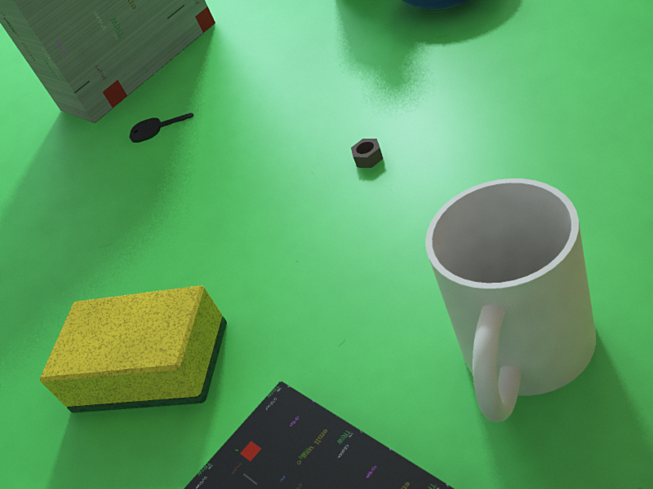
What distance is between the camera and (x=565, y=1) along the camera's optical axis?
1.993ft

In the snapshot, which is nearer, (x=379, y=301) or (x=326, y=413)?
(x=326, y=413)

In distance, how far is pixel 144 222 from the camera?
58.6 centimetres

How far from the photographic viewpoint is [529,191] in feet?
1.208

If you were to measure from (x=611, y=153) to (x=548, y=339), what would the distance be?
17.4 cm

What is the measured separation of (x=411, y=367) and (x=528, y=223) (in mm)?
98

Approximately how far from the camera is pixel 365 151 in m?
0.555

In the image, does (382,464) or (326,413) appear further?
(326,413)

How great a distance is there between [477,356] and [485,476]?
7.1 centimetres

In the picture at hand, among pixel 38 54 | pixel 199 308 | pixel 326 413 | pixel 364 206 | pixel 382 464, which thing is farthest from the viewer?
pixel 38 54

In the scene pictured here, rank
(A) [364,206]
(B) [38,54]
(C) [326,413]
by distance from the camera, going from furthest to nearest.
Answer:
(B) [38,54], (A) [364,206], (C) [326,413]

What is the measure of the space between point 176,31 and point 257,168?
237mm

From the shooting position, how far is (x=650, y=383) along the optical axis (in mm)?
367

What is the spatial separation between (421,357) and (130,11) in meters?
0.457

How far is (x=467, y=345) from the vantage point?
1.241 feet

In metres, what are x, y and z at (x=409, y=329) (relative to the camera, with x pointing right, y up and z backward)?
(0.046, -0.047, -0.435)

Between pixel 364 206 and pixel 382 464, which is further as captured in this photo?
pixel 364 206

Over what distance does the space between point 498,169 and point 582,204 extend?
2.51 inches

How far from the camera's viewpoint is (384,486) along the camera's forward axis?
13.96 inches

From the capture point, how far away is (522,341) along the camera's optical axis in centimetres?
35.3

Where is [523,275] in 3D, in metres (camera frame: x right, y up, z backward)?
(0.104, -0.016, -0.415)

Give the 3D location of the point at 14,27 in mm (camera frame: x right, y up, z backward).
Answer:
(-268, 187, -675)

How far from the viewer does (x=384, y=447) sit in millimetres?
368
